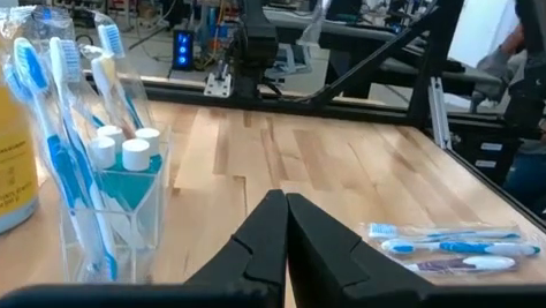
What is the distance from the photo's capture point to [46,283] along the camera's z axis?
11.15 inches

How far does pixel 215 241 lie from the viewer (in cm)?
35.4

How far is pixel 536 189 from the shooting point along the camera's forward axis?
1225 millimetres

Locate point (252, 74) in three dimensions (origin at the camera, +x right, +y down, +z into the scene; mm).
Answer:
(-40, -152, 709)

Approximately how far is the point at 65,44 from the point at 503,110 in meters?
0.872

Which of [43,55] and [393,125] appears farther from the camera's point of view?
[393,125]

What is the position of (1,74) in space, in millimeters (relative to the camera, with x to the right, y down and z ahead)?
(-215, -63, 279)

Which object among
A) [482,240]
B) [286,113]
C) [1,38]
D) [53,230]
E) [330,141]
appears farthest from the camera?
[286,113]

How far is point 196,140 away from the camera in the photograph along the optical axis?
562 millimetres

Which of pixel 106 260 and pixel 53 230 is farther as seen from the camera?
pixel 53 230

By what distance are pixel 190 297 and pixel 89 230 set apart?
10.50 inches

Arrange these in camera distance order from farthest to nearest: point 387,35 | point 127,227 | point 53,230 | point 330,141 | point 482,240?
point 387,35 → point 330,141 → point 482,240 → point 53,230 → point 127,227

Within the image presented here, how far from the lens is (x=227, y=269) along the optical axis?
6.3cm

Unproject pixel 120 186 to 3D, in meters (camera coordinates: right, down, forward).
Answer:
(-0.124, 0.026, 0.295)

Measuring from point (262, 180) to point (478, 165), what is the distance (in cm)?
55.5

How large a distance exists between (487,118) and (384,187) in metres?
0.440

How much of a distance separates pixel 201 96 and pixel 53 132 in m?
0.486

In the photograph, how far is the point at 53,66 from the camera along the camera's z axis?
224 mm

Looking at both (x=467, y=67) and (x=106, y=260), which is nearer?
(x=106, y=260)

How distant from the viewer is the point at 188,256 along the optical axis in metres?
0.328

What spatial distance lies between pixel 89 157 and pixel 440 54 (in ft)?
2.229

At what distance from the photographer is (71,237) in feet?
0.880

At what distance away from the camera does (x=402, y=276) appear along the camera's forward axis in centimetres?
6.3
